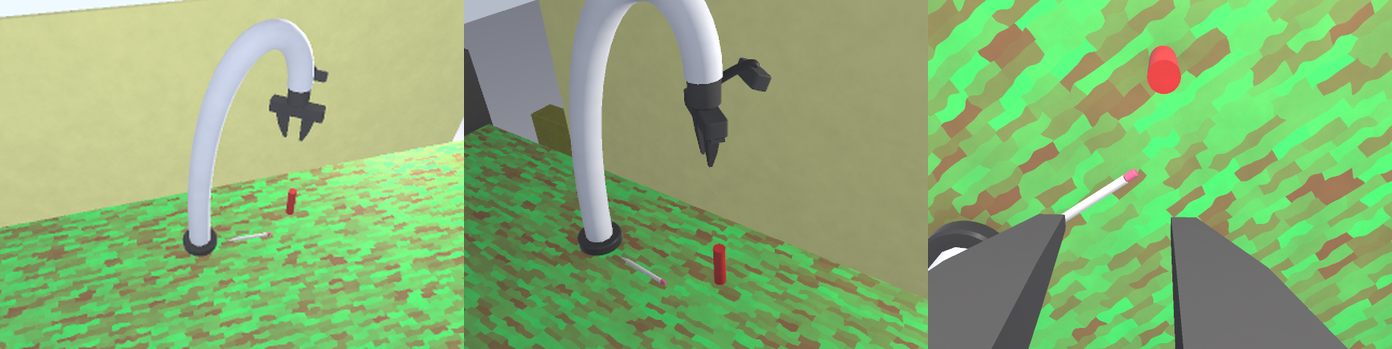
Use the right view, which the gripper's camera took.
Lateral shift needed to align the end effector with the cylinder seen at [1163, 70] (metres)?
right: 0.017
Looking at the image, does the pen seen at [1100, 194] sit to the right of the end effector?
No.
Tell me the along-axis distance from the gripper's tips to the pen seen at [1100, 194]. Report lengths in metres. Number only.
0.257
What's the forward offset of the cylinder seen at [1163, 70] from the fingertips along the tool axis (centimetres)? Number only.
18.0
